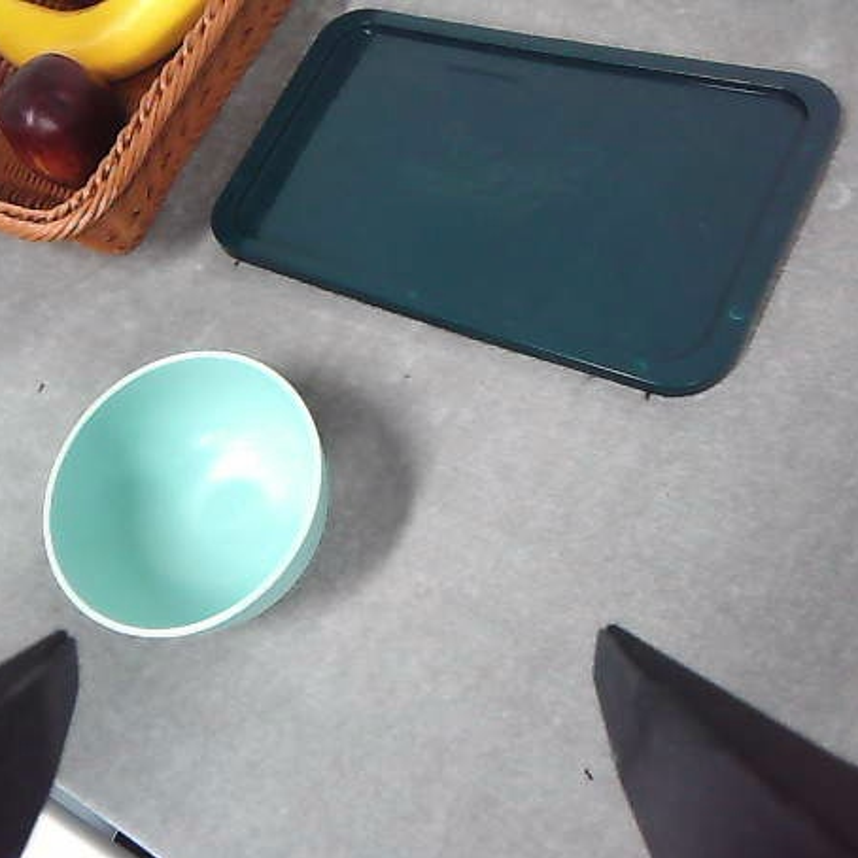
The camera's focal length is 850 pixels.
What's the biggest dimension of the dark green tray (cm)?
26.7

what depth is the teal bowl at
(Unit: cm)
38.6

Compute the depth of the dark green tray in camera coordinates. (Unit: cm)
38.9

